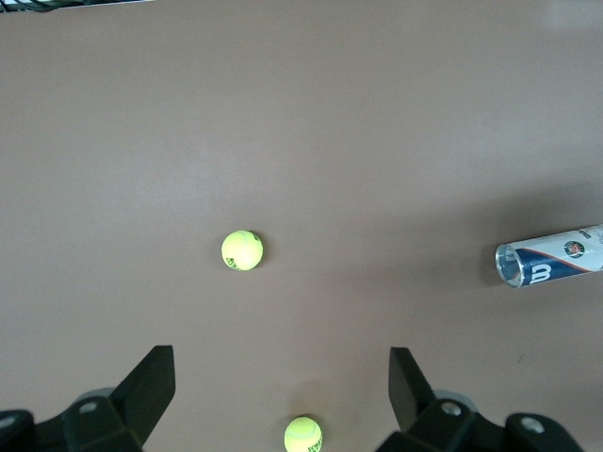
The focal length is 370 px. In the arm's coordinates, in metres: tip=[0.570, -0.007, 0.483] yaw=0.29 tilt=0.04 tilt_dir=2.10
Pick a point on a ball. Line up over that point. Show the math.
Ball: at (241, 247)
Where the gripper would land: (302, 252)
Error right in the picture ~ -0.097 m
Error up in the picture ~ 0.017 m
Picture right, in the arm's axes = (cos(yaw), sin(yaw)) = (cos(0.29), sin(0.29)) = (0.958, 0.286)
Picture up, in the arm's axes = (-sin(yaw), cos(yaw)) = (-0.286, 0.958)
Move = error right * picture right + error up * picture up = -0.097 * (0.958, 0.286) + 0.017 * (-0.286, 0.958) = (-0.098, -0.011) m
New position = tip + move = (0.570, -0.007) + (-0.098, -0.011) = (0.472, -0.018) m
Distance to move = sqrt((-0.098)**2 + (-0.011)**2) = 0.099 m
Lined up before moving (within 0.02 m)? 0.099 >= 0.02, so no
